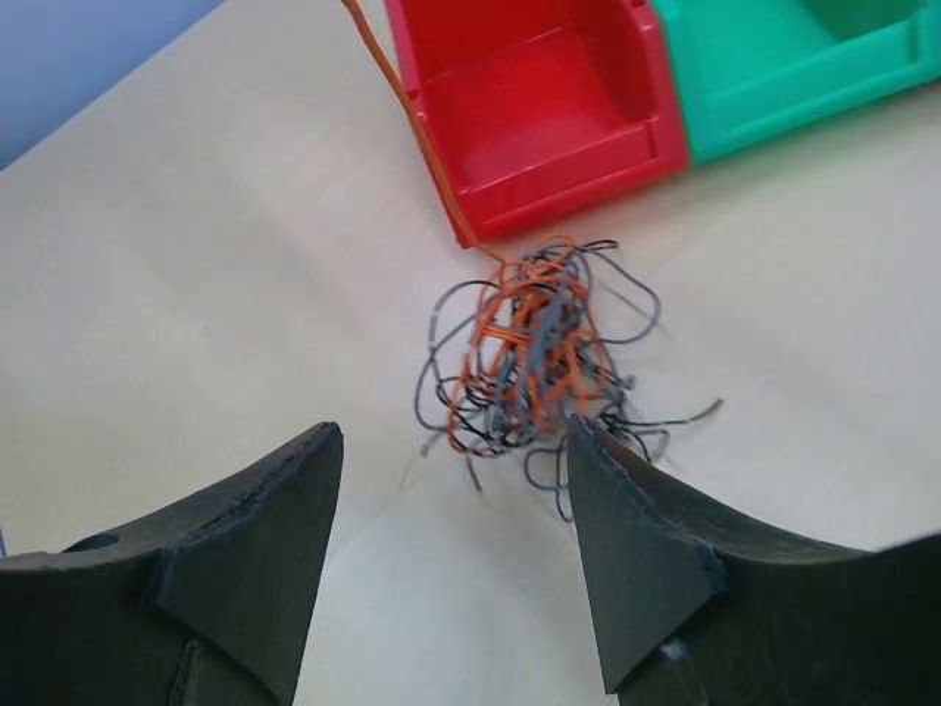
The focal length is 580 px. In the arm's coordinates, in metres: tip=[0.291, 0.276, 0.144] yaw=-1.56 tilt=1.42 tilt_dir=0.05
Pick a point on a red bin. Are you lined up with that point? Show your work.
Red bin: at (547, 103)
Where the gripper would land if lowered straight down: (538, 541)
Gap right in the image ~ 0.026 m
Gap up in the image ~ 0.260 m
Image right, in the arm's axes = (cos(yaw), sin(yaw)) = (cos(-1.56), sin(-1.56)) = (0.011, -1.000)
Image up, in the arm's axes = (-sin(yaw), cos(yaw)) = (1.000, 0.011)
Move = gap right * image right + gap up * image up = 0.026 * (0.011, -1.000) + 0.260 * (1.000, 0.011) = (0.260, -0.023) m
Goal = tip + move = (0.291, 0.276) + (0.260, -0.023) = (0.551, 0.253) m
Distance to move = sqrt(0.260**2 + (-0.023)**2) = 0.261 m
Lined up (within 0.02 m)? 0.261 >= 0.02, so no
